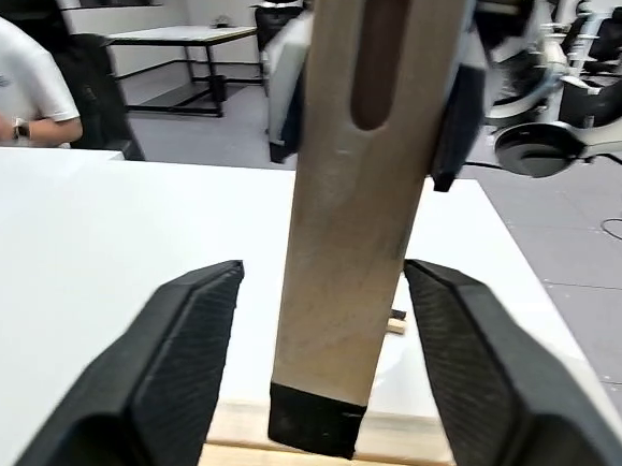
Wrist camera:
Operator: How far is the leg at [347, 236] from where the picture was taken?
Robot: 9 cm
Operator: Does the surface at [303, 39] sit beyond the 4 cm mark from the camera?
Robot: yes
Operator: Give the depth of the surface at [471, 299] relative to the camera.
Robot: 7 cm
Operator: how far away is the surface at [494, 318] from the camera in this shot
Robot: 6 cm
Operator: In this picture, how far from the camera is the surface at [591, 147]?
Robot: 26 cm
Operator: What is the depth value of the surface at [353, 239]?
Robot: 9 cm
Operator: I want to know how far the surface at [377, 31] is from the camera.
Robot: 8 cm
